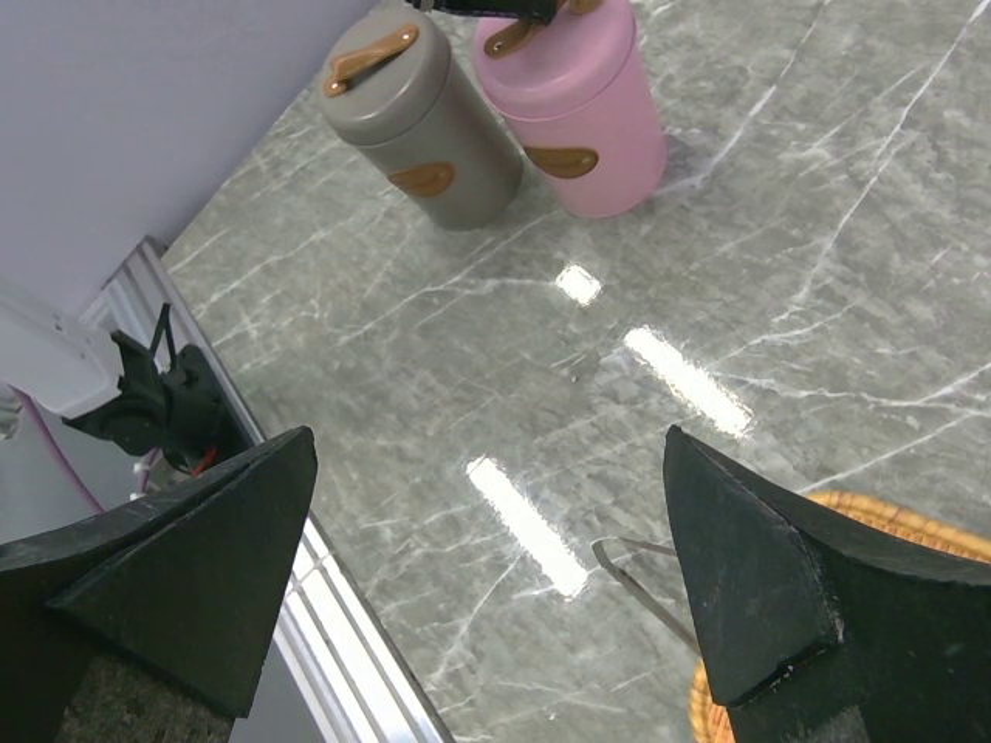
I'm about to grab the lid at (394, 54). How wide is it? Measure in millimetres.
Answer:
About 101 millimetres.
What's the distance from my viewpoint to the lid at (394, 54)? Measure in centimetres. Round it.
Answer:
The camera is 43 centimetres from the lid at (394, 54).
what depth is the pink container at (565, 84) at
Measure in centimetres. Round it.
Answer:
37 centimetres from the camera.
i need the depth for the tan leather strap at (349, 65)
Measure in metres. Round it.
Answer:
Around 0.43 metres.
